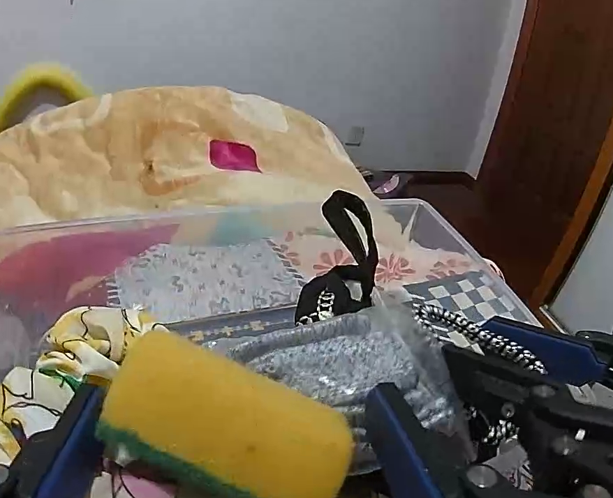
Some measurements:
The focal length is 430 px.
Say how far the beige blanket at 183,157 is from the grey knit cloth at 344,366.
A) 93.2 centimetres
B) 58.2 centimetres
C) 22.6 centimetres
D) 36.3 centimetres
Answer: B)
Between the yellow-and-green sponge at 225,422 and the grey knit cloth at 344,366, which is at greater depth?
A) the yellow-and-green sponge
B) the grey knit cloth
Answer: B)
What's the distance between the yellow-and-green sponge at 225,422 and the yellow patterned cloth at 79,345?
A) 3.4 centimetres
B) 10.6 centimetres
C) 6.0 centimetres
Answer: C)
Determine whether the beige blanket at 183,157 is positioned at a distance of less than 100 centimetres from the camera.
A) Yes
B) No
Answer: A)
So which is further, pixel 209,23 or the yellow patterned cloth at 79,345?
A) pixel 209,23
B) the yellow patterned cloth at 79,345
Answer: A)
Pixel 0,143 or pixel 250,214: which one is nearer the camera?
A) pixel 250,214
B) pixel 0,143
Answer: A)
